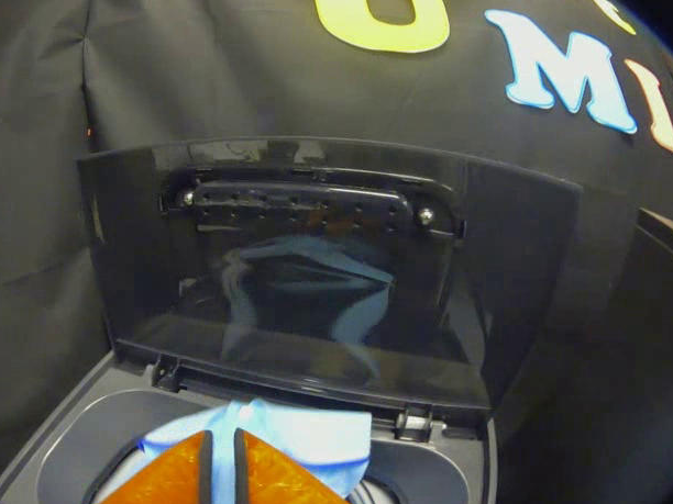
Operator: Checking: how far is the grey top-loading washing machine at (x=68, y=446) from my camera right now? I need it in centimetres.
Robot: approximately 18.3 centimetres
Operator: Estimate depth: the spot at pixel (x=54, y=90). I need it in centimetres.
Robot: approximately 47.2 centimetres
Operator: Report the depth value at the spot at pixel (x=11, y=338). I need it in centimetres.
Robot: approximately 46.4 centimetres
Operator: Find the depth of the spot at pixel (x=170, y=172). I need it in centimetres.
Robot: approximately 23.2 centimetres
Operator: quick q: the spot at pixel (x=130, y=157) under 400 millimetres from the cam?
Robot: yes
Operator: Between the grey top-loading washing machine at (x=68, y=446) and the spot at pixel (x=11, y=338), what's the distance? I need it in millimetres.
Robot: approximately 501 millimetres
